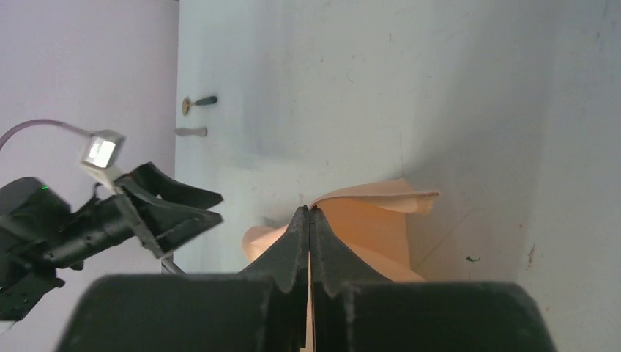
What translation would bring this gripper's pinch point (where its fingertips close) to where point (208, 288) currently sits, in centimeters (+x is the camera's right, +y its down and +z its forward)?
(-0.9, -0.5, -11.7)

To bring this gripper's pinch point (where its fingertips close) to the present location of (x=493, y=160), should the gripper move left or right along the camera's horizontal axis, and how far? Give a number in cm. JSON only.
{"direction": "right", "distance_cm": 15.7}

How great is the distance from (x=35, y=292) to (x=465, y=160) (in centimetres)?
49.6

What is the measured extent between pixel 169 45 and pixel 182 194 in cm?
56.4

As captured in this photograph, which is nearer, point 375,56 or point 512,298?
point 512,298

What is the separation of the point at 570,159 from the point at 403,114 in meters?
0.15

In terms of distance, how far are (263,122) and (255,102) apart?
1.67 inches

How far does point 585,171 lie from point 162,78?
0.90 metres

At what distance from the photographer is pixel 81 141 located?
742 mm

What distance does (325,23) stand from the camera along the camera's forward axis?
0.41 meters

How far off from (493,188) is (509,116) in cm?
6.1

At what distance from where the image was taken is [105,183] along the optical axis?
0.37 meters

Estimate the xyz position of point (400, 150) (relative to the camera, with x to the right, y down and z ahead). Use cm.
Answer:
(9.3, -2.7, 33.6)

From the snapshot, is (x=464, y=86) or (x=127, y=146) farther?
(x=127, y=146)

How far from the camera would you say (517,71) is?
0.26m

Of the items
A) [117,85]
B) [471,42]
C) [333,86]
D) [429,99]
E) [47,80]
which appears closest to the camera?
[471,42]

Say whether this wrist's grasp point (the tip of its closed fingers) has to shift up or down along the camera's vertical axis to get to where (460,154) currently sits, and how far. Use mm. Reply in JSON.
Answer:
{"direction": "up", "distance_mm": 37}

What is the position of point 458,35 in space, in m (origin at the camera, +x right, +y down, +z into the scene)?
(0.134, -0.130, 0.289)

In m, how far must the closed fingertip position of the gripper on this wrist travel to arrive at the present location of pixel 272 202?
0.36

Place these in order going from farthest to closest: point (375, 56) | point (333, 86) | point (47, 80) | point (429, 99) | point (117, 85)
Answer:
point (117, 85), point (47, 80), point (333, 86), point (375, 56), point (429, 99)

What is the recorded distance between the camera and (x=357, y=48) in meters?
0.37

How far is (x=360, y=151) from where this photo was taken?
0.38 m

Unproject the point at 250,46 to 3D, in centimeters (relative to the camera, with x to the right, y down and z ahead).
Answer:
(-10.9, -22.4, 54.4)

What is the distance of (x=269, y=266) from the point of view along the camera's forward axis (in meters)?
0.08

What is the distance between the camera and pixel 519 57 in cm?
25.4

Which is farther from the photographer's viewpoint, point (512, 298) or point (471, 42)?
point (471, 42)

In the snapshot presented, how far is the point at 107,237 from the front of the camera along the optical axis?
38.7 cm
